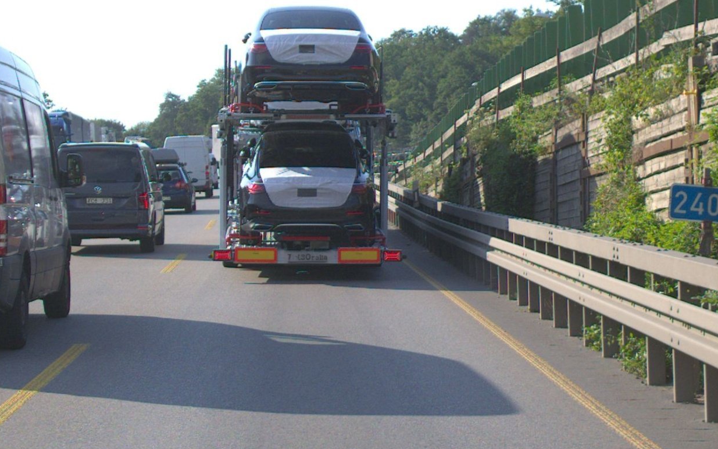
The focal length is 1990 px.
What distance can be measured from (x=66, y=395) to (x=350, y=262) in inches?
512

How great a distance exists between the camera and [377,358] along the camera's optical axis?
52.1ft

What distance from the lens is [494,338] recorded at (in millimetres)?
17535

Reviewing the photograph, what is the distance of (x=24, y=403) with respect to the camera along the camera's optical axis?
1283 cm

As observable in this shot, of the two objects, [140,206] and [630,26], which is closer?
[630,26]

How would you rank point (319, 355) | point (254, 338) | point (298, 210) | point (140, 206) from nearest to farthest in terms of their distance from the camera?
1. point (319, 355)
2. point (254, 338)
3. point (298, 210)
4. point (140, 206)

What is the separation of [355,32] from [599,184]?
3.79m

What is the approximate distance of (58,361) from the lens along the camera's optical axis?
15764 millimetres

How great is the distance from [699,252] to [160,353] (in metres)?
4.43

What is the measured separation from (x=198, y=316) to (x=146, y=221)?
1434cm

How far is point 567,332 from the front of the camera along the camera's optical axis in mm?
18232

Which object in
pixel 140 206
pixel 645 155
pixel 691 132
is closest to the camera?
pixel 691 132

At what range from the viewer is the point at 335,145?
27285 millimetres

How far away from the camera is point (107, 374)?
14.7 metres

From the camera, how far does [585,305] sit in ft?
60.6

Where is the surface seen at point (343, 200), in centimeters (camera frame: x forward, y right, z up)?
(2604, -20, 30)

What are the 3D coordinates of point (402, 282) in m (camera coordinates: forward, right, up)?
(26.11, 0.57, -0.75)

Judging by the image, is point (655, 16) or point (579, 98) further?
point (579, 98)

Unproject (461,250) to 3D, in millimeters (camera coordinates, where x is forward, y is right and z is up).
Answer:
(32979, 1695, -428)

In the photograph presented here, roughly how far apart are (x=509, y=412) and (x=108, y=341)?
19.2 ft

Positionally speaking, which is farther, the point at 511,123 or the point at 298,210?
the point at 511,123

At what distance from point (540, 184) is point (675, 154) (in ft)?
31.1

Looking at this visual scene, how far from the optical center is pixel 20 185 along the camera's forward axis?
1578 centimetres
